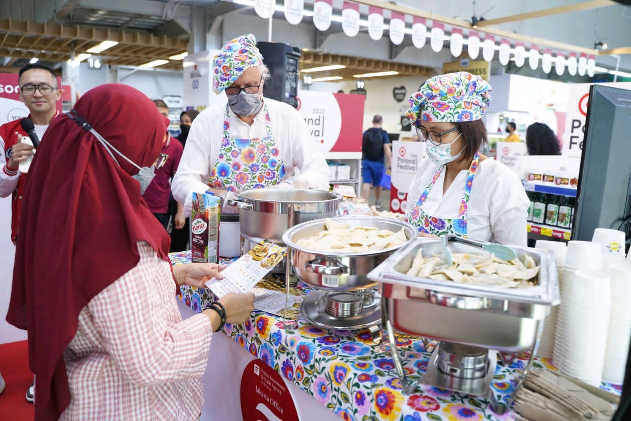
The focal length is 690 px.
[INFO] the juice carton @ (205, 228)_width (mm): 90
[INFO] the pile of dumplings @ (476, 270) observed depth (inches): 61.0
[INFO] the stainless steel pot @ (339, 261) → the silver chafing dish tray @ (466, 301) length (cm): 37.0
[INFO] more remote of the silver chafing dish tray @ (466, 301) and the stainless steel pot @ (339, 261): stainless steel pot
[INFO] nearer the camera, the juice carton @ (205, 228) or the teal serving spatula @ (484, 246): teal serving spatula
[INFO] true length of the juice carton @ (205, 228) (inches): 8.7
